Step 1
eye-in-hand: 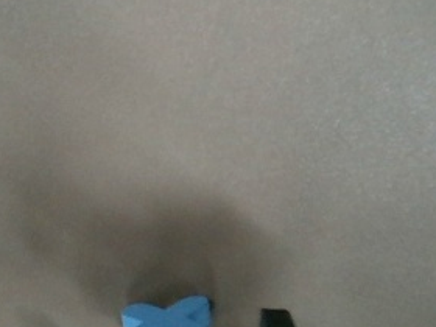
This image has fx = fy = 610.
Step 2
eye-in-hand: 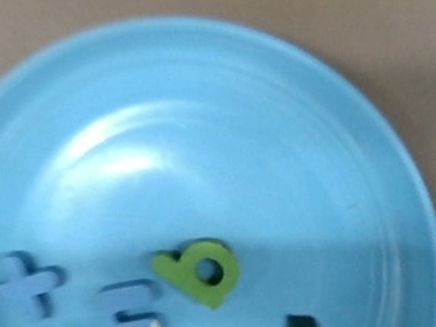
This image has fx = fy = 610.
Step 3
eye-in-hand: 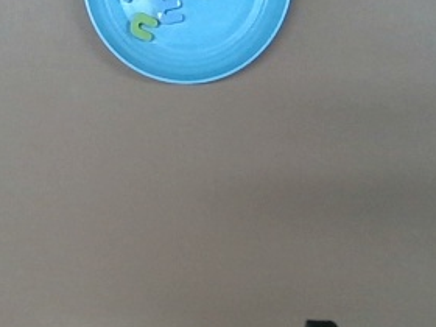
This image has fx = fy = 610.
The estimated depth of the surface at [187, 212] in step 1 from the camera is 16 centimeters.
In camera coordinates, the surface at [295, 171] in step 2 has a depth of 24 centimeters.
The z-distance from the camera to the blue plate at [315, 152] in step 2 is 24 centimeters.
